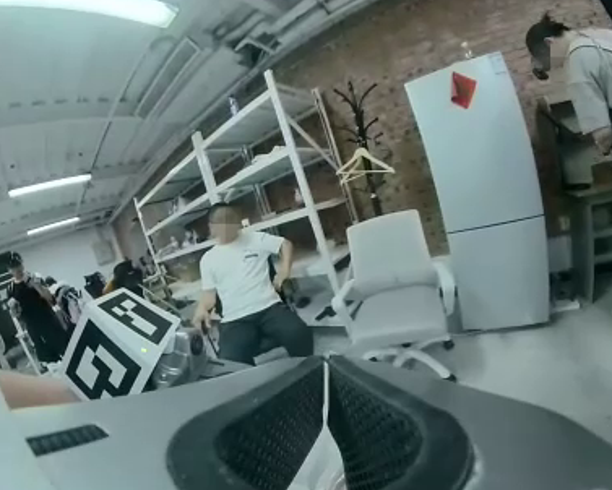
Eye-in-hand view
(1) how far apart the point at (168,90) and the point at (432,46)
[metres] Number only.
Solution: 2.33
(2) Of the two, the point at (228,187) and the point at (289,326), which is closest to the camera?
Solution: point at (289,326)
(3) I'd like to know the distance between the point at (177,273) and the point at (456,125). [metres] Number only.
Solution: 3.31
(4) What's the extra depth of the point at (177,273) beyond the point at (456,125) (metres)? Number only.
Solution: 2.06
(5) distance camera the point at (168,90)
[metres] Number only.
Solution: 1.96
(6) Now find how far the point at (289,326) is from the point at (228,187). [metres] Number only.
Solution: 1.30
